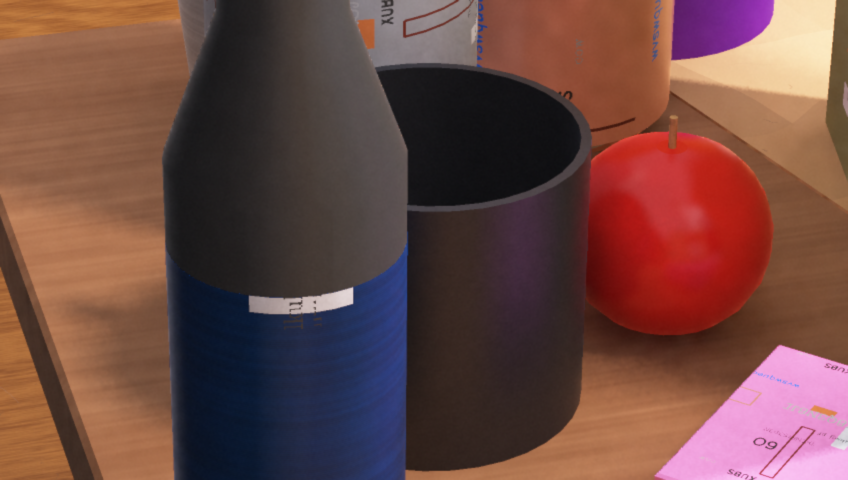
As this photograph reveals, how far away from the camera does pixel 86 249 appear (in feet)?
3.14

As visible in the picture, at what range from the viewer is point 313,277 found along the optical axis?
2.316 feet

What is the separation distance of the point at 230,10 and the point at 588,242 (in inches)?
8.93

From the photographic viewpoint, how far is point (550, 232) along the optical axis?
826 mm

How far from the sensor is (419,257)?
2.669 feet

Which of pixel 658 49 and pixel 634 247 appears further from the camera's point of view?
pixel 658 49

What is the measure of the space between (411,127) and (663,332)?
3.90 inches

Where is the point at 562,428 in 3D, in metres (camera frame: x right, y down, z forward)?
(0.041, 0.055, 0.868)

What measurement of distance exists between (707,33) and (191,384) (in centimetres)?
39.8

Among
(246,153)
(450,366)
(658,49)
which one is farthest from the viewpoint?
(658,49)

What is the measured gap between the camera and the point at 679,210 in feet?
2.88

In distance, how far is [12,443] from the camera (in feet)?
5.18

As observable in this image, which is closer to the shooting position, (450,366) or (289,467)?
(289,467)

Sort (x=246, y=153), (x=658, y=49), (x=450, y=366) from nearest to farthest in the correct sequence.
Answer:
(x=246, y=153) → (x=450, y=366) → (x=658, y=49)

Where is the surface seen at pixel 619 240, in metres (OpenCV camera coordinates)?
(0.058, 0.000, 0.882)

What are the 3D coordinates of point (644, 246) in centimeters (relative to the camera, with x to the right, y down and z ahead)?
(6.6, 0.2, 87.9)

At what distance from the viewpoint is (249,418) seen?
28.58 inches

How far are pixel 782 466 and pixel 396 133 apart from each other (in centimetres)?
16.2

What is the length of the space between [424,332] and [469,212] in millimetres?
40

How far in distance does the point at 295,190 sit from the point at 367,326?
0.04m

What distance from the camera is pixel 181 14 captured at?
40.78 inches

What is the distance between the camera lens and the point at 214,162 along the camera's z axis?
2.293 ft

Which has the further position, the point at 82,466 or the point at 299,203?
the point at 82,466
